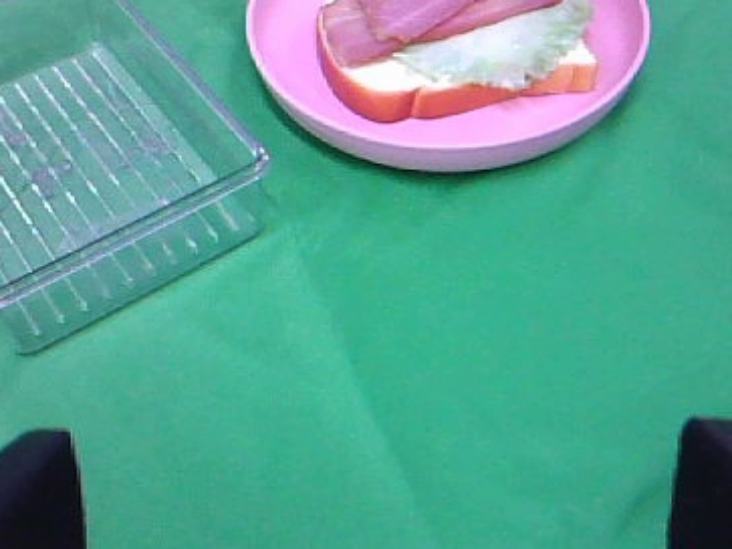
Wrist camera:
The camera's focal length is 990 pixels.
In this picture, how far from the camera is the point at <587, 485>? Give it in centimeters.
38.6 cm
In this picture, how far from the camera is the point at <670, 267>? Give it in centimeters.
44.9 cm
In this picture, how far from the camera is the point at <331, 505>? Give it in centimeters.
38.3 cm
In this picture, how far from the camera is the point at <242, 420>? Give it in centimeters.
40.6 cm
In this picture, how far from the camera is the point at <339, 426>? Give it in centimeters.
40.4 cm
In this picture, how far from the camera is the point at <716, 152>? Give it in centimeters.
49.2 cm
